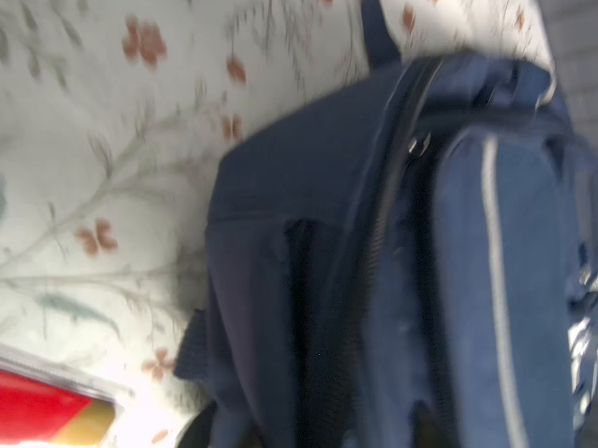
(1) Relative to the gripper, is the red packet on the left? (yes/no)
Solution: Yes
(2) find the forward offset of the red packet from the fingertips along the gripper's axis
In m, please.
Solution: Counting only the direction the gripper points, the red packet is ahead of the jaw tips by 0.014 m.
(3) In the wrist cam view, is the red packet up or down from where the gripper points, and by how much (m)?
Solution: In the gripper frame, the red packet's up/down displacement from the approach line is 0.020 m down.
